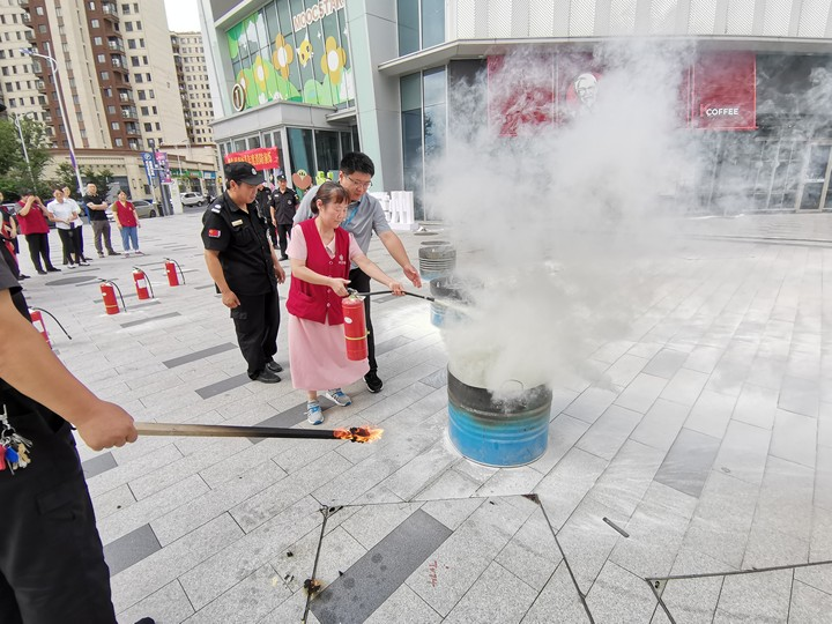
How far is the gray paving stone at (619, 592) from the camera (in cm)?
180.3
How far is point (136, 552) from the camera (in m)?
2.164
